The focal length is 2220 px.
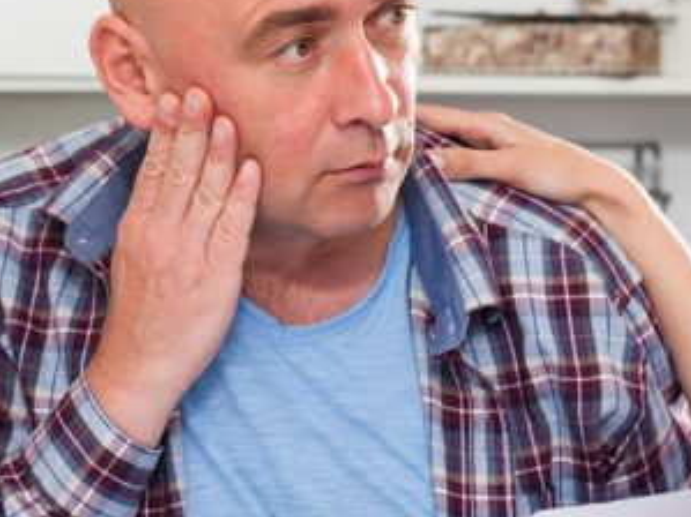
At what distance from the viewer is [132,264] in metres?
1.46

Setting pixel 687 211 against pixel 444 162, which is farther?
pixel 687 211

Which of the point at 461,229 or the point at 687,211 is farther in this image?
the point at 687,211

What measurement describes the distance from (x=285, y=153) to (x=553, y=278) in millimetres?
211

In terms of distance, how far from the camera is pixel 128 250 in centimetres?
147

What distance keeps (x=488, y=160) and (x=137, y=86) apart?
0.88 feet

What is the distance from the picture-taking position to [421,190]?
1633 millimetres

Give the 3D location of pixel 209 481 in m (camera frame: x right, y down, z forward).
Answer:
(-0.10, 0.16, 1.55)

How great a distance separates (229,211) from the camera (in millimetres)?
1478

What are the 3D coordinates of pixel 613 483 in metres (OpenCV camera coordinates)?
(0.19, 0.16, 1.56)

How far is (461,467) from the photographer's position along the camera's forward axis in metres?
1.54

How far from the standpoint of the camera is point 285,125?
5.01 ft

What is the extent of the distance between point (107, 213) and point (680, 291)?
0.41 meters

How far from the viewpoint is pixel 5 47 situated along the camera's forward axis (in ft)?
10.3

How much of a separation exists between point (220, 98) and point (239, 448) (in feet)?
0.81

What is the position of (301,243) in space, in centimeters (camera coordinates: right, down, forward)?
(-3, -1, 158)

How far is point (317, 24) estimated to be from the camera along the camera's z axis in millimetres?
1532

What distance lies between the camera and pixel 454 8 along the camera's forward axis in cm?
353

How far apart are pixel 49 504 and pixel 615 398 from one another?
0.40 m

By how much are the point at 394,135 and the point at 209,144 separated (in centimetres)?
13

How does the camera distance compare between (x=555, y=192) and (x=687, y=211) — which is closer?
(x=555, y=192)
